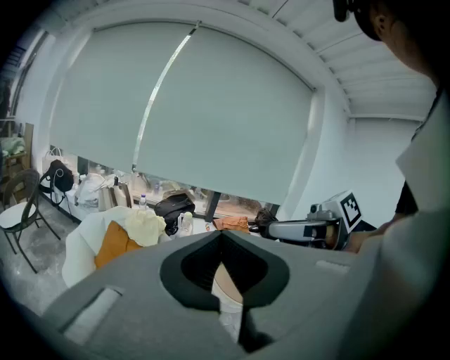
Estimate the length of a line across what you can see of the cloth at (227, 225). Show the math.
Physical size ≈ 36.6 cm
Endpoints: (214, 225), (247, 225)
Size in the image = 247 - 214 = 33 px
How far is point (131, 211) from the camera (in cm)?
64.0
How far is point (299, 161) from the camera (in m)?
1.233
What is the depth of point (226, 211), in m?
1.420
